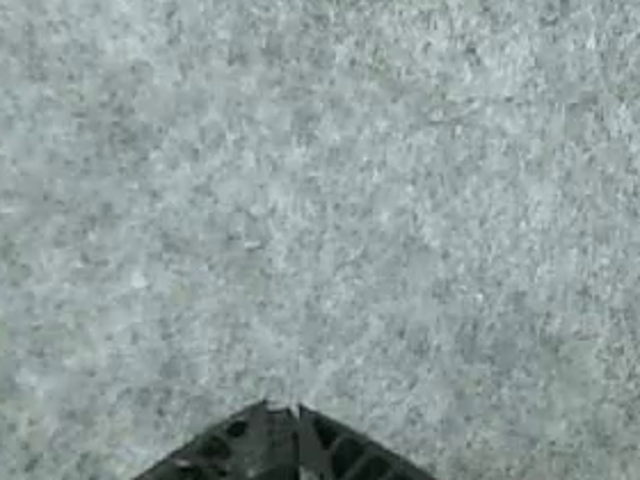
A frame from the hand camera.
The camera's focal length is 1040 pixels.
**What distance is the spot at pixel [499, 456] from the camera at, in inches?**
5.6 in

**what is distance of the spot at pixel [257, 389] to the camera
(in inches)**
5.2 in

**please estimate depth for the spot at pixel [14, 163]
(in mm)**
125 mm

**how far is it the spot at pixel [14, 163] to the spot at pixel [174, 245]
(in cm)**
2.1 cm

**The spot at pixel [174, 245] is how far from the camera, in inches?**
5.1 in

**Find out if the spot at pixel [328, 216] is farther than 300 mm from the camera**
nope

